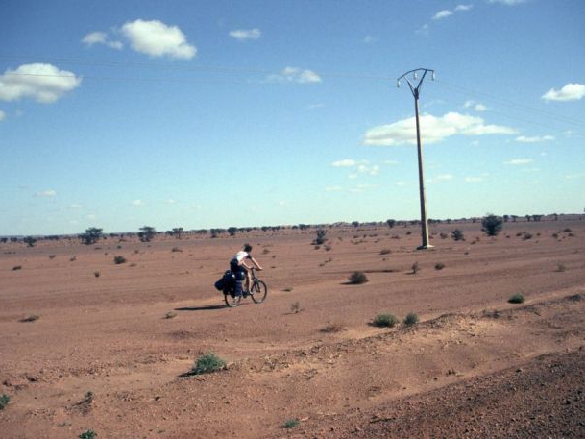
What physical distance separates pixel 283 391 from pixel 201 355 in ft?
11.0

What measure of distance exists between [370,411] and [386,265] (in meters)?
26.2

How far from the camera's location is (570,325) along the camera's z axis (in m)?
13.5

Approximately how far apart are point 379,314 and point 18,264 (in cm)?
4641

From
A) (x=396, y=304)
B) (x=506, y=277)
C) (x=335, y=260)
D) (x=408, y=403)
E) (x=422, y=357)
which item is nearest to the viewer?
(x=408, y=403)

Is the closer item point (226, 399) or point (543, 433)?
point (543, 433)

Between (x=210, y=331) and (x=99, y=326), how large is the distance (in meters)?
4.15

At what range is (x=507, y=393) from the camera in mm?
7880

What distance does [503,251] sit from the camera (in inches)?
1694

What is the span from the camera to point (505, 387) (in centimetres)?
817

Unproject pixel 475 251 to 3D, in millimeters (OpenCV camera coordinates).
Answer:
(15647, 2712, 44263)

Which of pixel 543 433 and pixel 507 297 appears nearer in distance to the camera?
pixel 543 433

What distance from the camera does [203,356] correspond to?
11.0m

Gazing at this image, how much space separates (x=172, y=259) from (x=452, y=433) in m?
46.2

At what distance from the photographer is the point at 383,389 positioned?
371 inches

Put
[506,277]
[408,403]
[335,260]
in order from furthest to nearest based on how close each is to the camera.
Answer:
[335,260], [506,277], [408,403]

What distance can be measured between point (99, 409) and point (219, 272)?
2597 centimetres

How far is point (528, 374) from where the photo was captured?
345 inches

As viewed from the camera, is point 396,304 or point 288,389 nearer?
point 288,389

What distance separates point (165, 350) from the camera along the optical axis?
12.9 meters

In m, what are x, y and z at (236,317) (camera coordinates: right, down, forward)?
(-1.78, 3.15, 16.89)

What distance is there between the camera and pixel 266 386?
9.70 m

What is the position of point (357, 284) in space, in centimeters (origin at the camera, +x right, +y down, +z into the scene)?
(308, 308, 2459)
